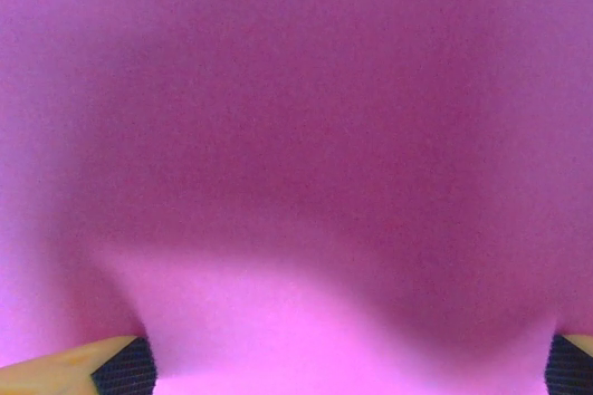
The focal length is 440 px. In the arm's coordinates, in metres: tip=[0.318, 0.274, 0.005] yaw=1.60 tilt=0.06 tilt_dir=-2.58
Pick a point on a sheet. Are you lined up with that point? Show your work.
Sheet: at (348, 85)
Where the gripper would land: (351, 355)
Offset right in the picture ≈ 0.000 m
Offset up in the picture ≈ 0.058 m
Picture right, in the arm's axes = (cos(yaw), sin(yaw)) = (cos(1.60), sin(1.60)) = (-0.029, 1.000)
Picture up, in the arm's axes = (-sin(yaw), cos(yaw)) = (-1.000, -0.029)
Move = offset right · picture right + offset up · picture up = 0.000 · (-0.029, 1.000) + 0.058 · (-1.000, -0.029) = (-0.058, -0.002) m
Goal = tip + move = (0.318, 0.274) + (-0.058, -0.002) = (0.260, 0.272) m
Length of the move = √((-0.058)² + (-0.002)²) = 0.058 m
Lined up (within 0.02 m)? 0.058 ≥ 0.02, so no
